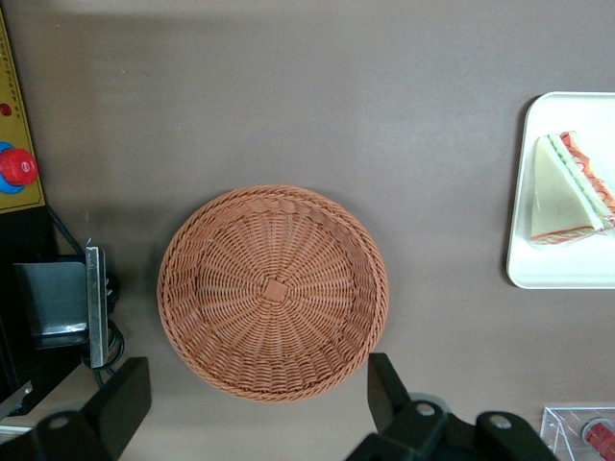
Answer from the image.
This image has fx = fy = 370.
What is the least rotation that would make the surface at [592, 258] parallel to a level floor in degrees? 0°
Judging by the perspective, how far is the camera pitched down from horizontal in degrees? 78°
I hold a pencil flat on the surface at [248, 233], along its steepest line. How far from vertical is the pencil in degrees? 87°
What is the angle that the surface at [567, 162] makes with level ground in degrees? 50°
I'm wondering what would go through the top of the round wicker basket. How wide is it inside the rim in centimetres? 27.4 cm
